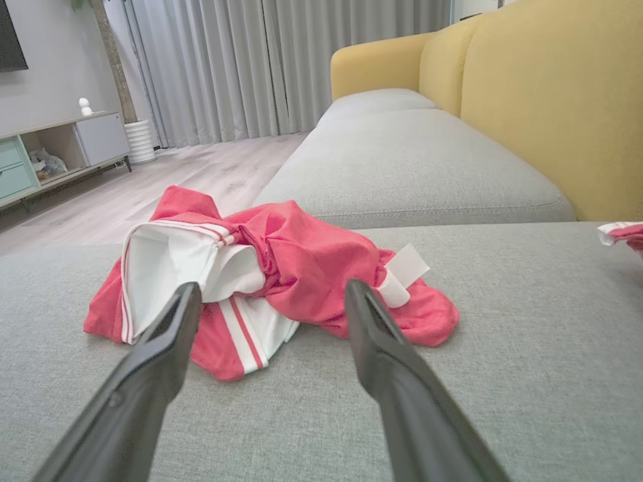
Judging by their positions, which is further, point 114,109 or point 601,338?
point 114,109

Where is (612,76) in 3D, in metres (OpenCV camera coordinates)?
(0.418, -0.238, 0.580)

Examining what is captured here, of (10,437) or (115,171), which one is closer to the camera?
(10,437)

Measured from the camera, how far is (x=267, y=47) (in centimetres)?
340.7

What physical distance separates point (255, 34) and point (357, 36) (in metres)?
0.927

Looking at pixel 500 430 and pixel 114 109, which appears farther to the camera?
pixel 114 109

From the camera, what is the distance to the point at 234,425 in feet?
0.664

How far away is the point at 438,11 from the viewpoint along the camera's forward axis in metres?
3.210

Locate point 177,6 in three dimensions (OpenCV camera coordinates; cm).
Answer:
(-135.2, -221.2, 331.4)

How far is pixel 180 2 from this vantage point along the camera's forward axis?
3299mm

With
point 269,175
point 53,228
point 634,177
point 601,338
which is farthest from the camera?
point 269,175

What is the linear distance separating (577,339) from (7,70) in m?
3.090

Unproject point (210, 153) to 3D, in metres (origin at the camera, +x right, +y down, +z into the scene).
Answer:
(-1.003, -0.792, 3.203)

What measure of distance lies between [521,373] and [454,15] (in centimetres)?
354.0

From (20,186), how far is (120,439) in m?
2.558

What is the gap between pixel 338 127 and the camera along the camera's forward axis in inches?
50.32

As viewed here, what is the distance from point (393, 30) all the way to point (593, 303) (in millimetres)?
3548

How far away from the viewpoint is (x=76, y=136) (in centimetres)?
233.4

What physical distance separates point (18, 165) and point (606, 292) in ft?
8.496

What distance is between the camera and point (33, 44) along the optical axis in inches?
92.54

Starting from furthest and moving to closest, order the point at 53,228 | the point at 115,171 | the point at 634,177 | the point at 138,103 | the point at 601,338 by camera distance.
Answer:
the point at 138,103
the point at 115,171
the point at 53,228
the point at 634,177
the point at 601,338

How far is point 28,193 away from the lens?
191.1cm

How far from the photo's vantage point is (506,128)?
0.997 m
